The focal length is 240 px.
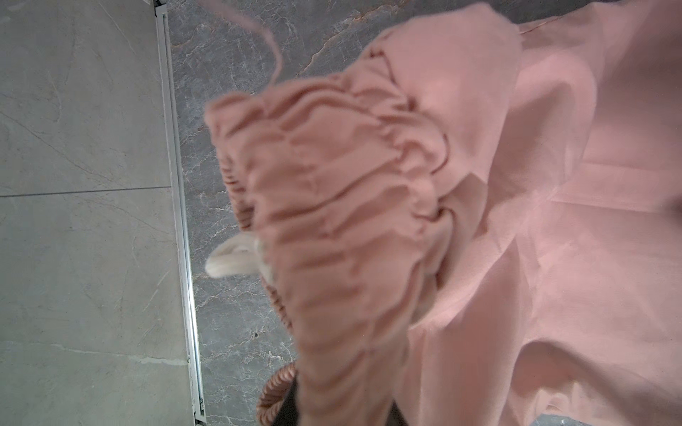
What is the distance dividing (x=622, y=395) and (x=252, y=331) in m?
0.36

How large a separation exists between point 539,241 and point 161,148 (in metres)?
0.50

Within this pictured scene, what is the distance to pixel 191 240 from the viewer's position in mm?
336

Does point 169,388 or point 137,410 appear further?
point 169,388

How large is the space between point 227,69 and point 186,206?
17.9 centimetres

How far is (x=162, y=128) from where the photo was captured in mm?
386

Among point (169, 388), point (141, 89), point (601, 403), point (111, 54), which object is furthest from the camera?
point (169, 388)

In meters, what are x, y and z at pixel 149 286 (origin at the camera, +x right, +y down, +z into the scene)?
(-0.300, 0.122, 0.373)

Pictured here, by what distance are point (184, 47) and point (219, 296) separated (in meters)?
0.31

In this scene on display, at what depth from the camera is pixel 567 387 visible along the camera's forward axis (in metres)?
0.18

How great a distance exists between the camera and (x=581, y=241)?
0.19 metres

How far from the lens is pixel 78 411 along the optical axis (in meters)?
0.30

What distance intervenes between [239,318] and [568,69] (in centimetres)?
38.9

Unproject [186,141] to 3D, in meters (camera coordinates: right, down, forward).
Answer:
(-0.206, -0.076, 0.319)

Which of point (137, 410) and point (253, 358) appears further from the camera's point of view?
point (137, 410)

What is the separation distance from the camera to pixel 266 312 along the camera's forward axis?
12.11 inches

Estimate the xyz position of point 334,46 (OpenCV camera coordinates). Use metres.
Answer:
(-0.006, -0.148, 0.241)

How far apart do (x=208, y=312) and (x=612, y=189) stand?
1.483 ft

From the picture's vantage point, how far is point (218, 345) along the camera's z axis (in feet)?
1.12

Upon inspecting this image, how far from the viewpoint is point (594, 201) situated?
182 mm

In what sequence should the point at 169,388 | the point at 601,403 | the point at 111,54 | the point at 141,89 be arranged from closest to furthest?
1. the point at 601,403
2. the point at 111,54
3. the point at 141,89
4. the point at 169,388

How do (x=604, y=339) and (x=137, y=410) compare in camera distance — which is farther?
(x=137, y=410)

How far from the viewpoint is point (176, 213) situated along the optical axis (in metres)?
0.40
